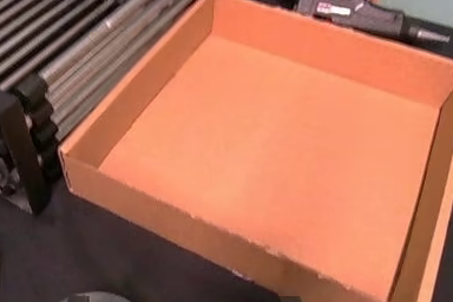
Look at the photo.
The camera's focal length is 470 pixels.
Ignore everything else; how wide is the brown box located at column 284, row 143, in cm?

Around 20.1 centimeters across.

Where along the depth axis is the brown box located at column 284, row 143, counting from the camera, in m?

Its depth is about 0.315 meters.

